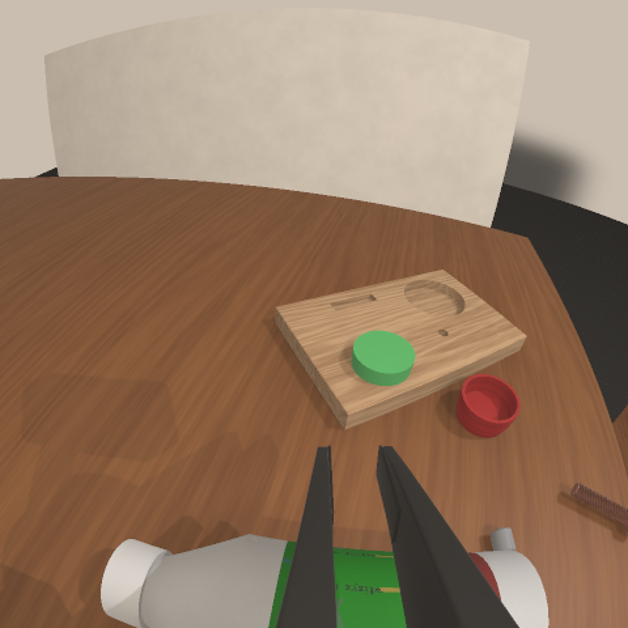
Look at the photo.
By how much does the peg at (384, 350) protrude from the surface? approx. 1.0 cm
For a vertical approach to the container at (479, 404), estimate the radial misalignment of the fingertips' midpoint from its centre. approx. 11.2 cm
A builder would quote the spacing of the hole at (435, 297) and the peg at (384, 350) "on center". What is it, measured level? approx. 8.7 cm
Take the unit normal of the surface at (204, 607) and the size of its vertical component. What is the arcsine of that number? approx. 59 deg
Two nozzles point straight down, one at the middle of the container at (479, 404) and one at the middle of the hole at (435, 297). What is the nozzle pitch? approx. 9.8 cm
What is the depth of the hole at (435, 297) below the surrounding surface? approx. 0.8 cm
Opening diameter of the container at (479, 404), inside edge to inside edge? approx. 3.2 cm
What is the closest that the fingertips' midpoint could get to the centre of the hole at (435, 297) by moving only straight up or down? approx. 18.4 cm
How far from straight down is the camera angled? approx. 53 deg
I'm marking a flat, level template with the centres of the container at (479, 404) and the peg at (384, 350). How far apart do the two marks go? approx. 6.5 cm
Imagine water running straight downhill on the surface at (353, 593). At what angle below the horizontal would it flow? approx. 16 deg
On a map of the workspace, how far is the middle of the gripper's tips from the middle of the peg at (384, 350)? approx. 9.9 cm
